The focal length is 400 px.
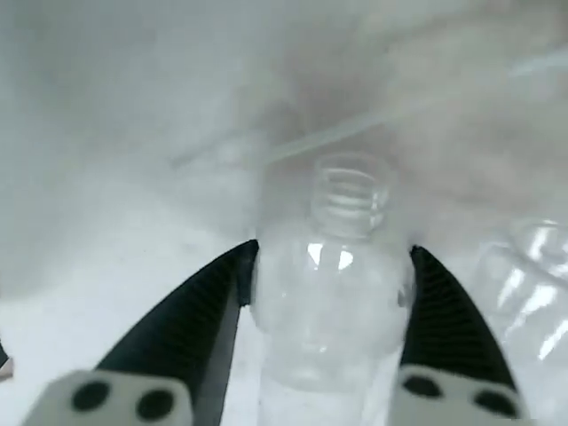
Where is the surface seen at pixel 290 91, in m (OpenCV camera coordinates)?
(-0.001, -0.034, 0.111)

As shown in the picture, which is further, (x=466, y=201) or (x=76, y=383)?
(x=466, y=201)

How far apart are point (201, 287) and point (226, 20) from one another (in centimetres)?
7.1

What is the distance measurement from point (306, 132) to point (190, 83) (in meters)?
0.035

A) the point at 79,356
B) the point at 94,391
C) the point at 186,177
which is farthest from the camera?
the point at 79,356

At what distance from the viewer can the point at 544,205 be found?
12.0cm

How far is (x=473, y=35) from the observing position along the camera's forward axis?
10.1 centimetres

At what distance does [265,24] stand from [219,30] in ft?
0.041

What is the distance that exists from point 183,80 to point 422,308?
0.089 meters

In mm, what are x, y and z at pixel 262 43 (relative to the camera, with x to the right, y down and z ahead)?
(-8, -44, 105)

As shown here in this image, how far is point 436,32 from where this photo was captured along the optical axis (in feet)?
0.329

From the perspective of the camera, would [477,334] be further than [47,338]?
No

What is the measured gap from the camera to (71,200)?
0.133m

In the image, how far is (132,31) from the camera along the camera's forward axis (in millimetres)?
108

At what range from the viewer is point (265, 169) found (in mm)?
123

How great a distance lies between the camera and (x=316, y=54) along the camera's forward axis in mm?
105

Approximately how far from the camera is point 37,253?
14.4 cm

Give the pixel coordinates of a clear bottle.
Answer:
[333,284]

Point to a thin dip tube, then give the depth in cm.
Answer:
(321, 138), 11.7 cm
